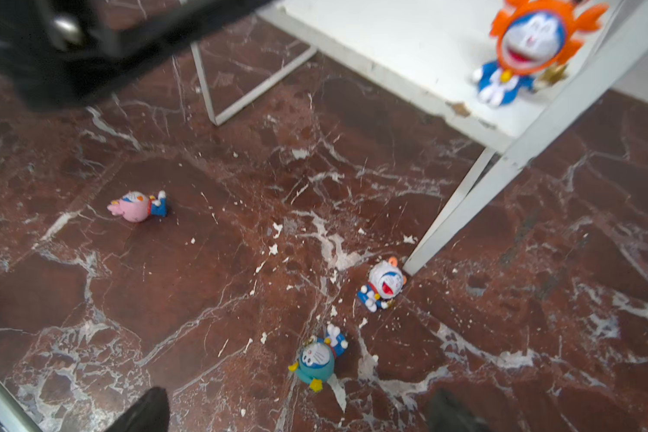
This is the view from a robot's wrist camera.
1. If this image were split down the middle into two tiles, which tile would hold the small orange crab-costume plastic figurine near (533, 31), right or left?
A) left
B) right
B
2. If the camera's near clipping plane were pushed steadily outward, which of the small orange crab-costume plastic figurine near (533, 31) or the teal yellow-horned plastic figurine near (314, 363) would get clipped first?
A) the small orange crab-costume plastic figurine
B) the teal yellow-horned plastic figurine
A
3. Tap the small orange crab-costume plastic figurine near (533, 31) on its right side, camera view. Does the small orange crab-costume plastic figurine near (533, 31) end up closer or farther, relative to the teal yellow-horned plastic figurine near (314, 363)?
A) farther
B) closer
B
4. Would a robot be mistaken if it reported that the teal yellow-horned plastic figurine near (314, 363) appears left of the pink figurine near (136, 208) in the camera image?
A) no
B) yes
B
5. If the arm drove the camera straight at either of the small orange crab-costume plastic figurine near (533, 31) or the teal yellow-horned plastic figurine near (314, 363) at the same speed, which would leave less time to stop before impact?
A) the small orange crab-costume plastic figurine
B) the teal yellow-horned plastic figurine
A
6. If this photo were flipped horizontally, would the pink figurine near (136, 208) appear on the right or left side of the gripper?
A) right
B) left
A
